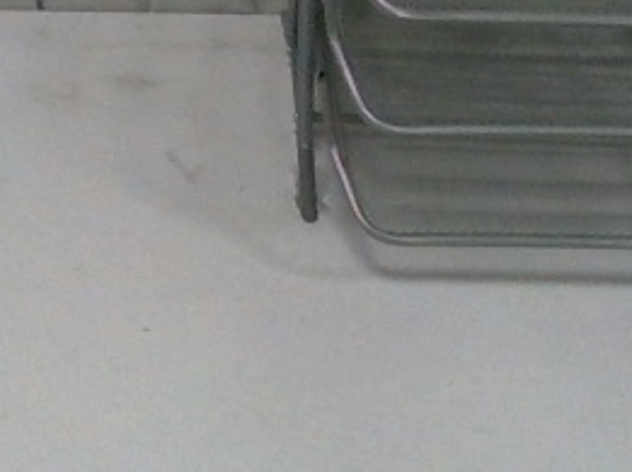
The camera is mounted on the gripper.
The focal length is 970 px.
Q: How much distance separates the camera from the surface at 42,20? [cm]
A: 74.1 centimeters
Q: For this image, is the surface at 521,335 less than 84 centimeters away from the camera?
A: yes
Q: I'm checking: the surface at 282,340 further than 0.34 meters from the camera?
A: yes
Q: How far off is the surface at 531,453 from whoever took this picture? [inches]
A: 17.2 inches
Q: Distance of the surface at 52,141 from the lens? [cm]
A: 60.2 centimeters
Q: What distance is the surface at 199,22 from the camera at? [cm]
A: 75.5 centimeters
